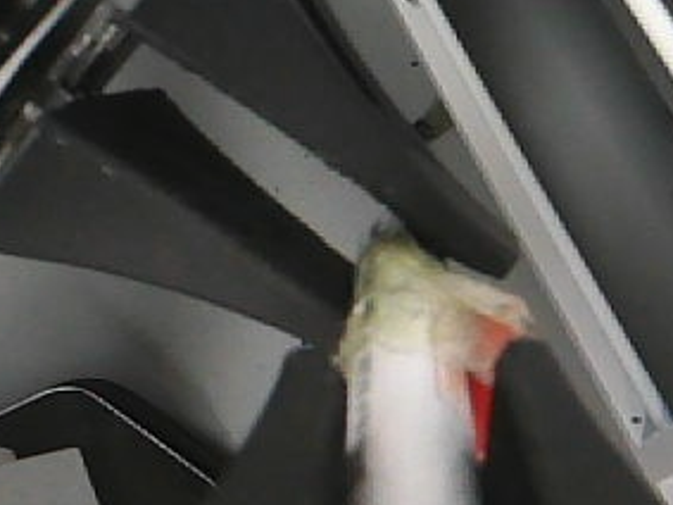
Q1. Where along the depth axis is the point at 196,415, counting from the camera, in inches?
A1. roughly 43.3 in

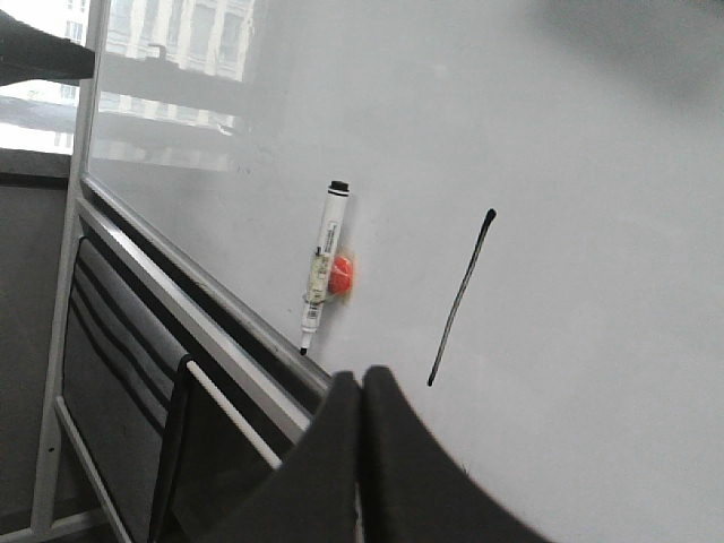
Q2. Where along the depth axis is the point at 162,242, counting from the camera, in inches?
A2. roughly 26.0 in

